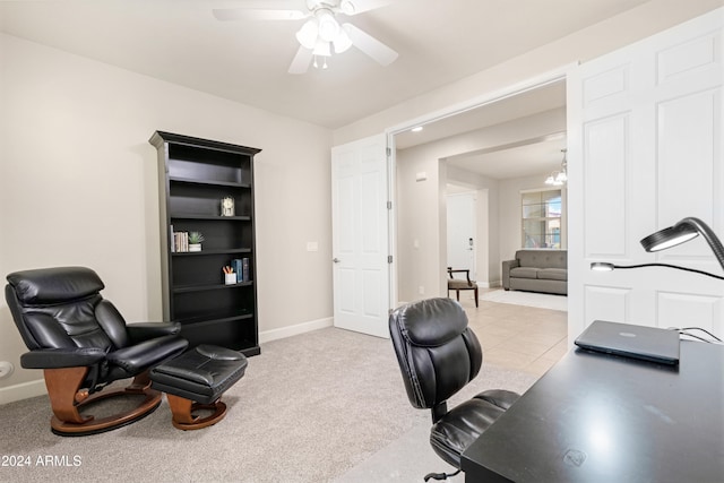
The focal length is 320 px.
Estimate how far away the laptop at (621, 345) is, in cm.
120.9
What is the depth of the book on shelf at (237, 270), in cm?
335.2
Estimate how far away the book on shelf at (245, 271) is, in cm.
337.1
